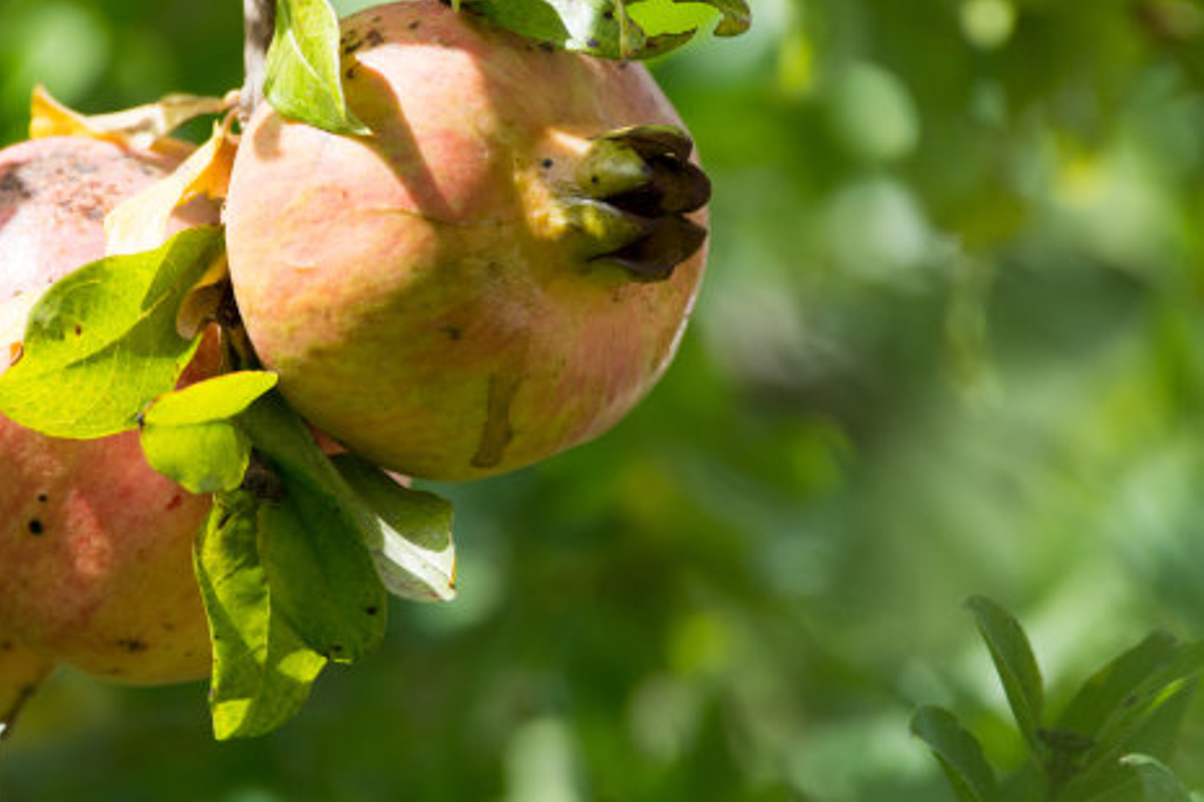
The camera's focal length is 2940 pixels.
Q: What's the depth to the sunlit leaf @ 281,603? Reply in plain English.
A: The scene depth at the sunlit leaf @ 281,603 is 44.5cm.
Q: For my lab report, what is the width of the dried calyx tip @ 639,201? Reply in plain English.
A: To fit around the dried calyx tip @ 639,201, the fingers should spread 2.2cm.
